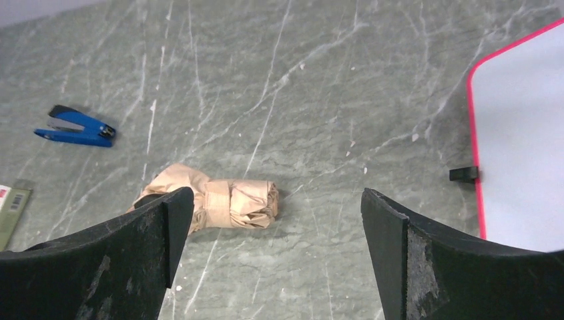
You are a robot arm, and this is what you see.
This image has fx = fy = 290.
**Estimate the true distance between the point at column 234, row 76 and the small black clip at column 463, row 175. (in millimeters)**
I'd say 354 millimeters.

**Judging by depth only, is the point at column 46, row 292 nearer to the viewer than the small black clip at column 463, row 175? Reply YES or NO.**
YES

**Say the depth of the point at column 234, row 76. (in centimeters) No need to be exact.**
47 centimeters, roughly.

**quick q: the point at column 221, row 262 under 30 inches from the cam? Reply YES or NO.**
YES

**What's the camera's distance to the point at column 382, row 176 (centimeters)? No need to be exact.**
The camera is 36 centimeters from the point at column 382, row 176.

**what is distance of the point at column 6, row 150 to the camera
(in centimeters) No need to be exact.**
57 centimeters.

